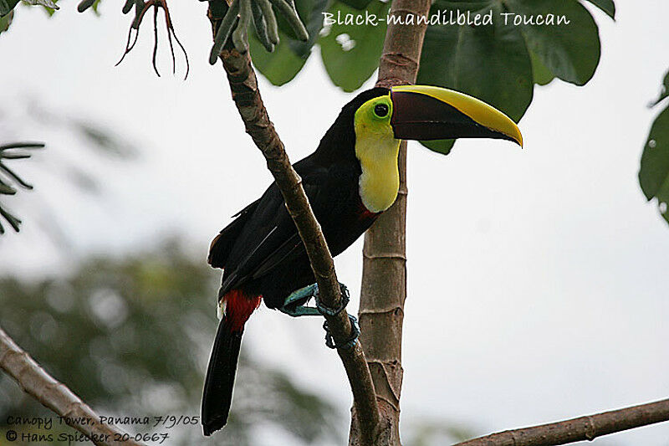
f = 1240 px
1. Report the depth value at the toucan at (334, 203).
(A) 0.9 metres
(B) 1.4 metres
B
